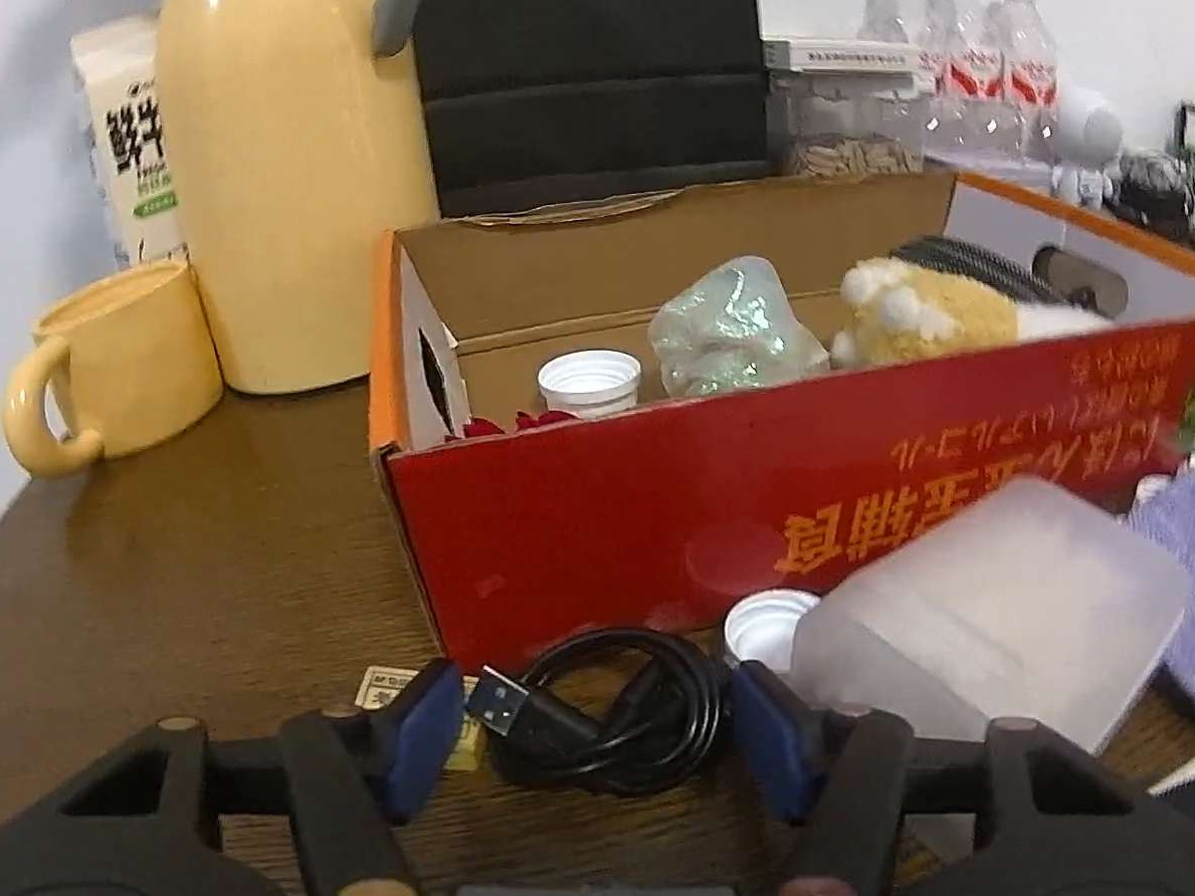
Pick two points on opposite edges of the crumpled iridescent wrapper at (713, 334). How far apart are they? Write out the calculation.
Real span ≈ 5.3 cm
Edges: (653, 351), (793, 312)
Apparent span = √((793 − 653)² + (351 − 312)²) = 145 px
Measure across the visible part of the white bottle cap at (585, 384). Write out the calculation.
Real span ≈ 4.1 cm
Edges: (538, 384), (640, 384)
Apparent span = 640 − 538 = 102 px
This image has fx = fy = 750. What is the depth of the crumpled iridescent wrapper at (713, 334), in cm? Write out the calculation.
Depth = focal length × real span ÷ apparent span = 750 × 5.3 ÷ 145 = 27.4 cm
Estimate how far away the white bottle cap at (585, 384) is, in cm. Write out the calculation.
Depth = focal length × real span ÷ apparent span = 750 × 4.1 ÷ 102 = 30.1 cm
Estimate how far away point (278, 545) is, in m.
0.251
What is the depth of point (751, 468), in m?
0.168
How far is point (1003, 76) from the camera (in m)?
0.507
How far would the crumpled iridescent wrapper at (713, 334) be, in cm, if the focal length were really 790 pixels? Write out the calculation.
Depth = focal length × real span ÷ apparent span = 790 × 5.3 ÷ 145 = 28.9 cm
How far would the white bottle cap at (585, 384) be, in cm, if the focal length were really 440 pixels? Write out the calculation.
Depth = focal length × real span ÷ apparent span = 440 × 4.1 ÷ 102 = 17.7 cm
